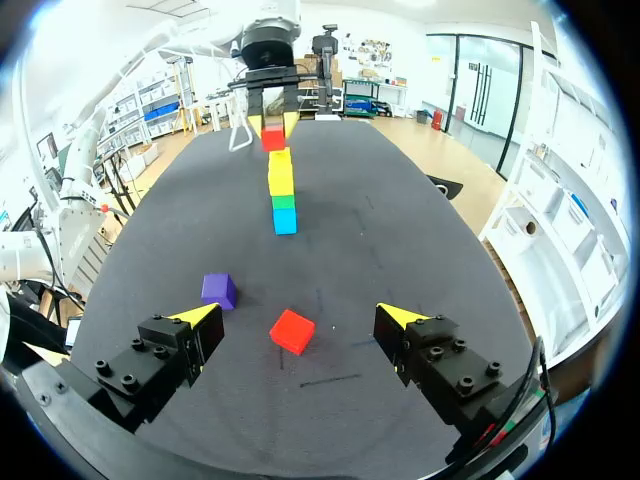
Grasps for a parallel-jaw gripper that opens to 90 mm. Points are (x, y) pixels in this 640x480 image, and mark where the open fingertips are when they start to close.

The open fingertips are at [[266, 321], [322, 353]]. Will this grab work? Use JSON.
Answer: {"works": true}

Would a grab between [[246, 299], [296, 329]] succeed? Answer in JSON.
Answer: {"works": false, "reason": "finger_hits_object"}

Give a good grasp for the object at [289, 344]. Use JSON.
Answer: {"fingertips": [[271, 324], [318, 349]]}

